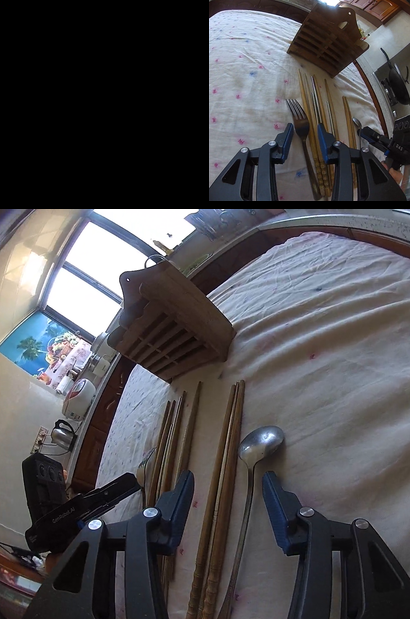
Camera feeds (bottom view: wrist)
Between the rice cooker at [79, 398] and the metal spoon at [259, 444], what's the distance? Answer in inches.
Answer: approximately 55.9 in
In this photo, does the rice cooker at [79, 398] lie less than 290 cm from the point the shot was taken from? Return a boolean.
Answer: true
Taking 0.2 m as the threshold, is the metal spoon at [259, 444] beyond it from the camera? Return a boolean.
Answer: false
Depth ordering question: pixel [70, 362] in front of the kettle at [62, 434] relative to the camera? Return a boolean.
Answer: false
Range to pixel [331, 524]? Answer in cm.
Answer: approximately 6.3 cm
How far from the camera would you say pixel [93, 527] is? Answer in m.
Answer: approximately 0.066 m
